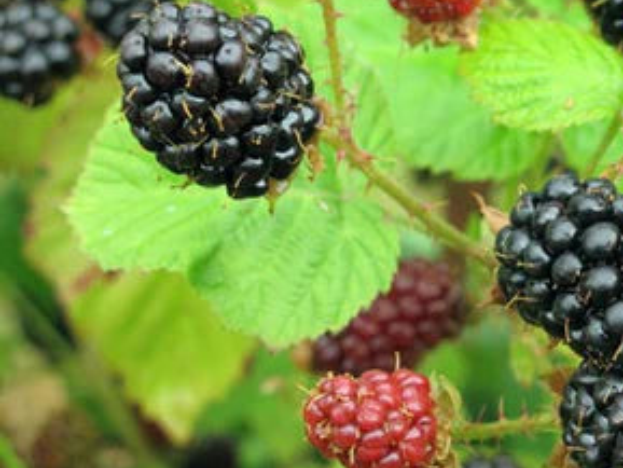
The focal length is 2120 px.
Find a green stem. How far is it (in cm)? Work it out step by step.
Position in the image: (505, 428)
Endpoints: (453, 434), (555, 421)
Apparent size = √((555 - 453)² + (434 - 421)²) = 103 px
Physical size ≈ 1.1 cm
Distance from the camera = focal length · physical size / apparent size = 2120 · 1.1 / 103 = 22.6 cm
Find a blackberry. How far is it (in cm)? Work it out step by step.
Position in the image: (218, 95)
Endpoints: (130, 31), (300, 158)
Apparent size = √((300 - 130)² + (158 - 31)²) = 212 px
Physical size ≈ 2.1 cm
Distance from the camera = focal length · physical size / apparent size = 2120 · 2.1 / 212 = 21.0 cm
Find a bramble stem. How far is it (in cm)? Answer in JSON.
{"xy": [330, 26], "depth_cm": 22.7}
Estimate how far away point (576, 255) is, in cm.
21.3
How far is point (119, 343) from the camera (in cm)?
31.8
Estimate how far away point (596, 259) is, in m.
0.212
